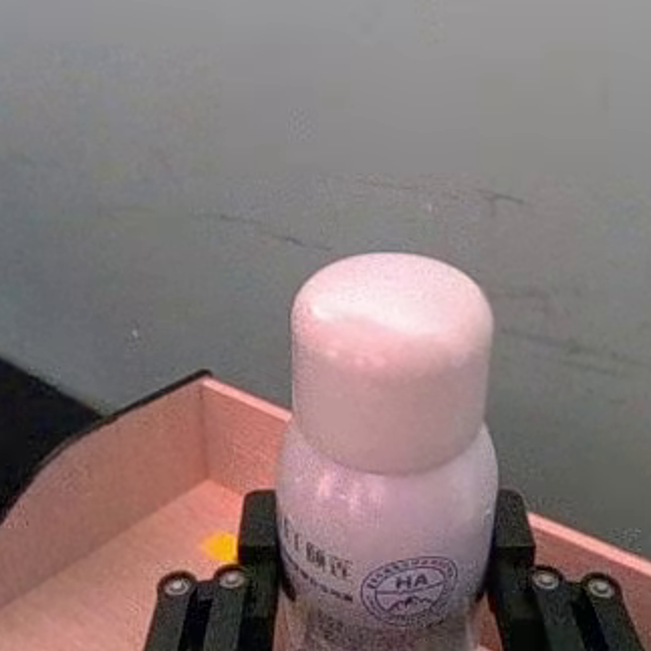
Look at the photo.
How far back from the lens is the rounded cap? 104 millimetres.
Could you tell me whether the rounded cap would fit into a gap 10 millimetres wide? No.
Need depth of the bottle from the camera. 110 millimetres.
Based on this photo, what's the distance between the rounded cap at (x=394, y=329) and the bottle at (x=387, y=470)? 21 millimetres.
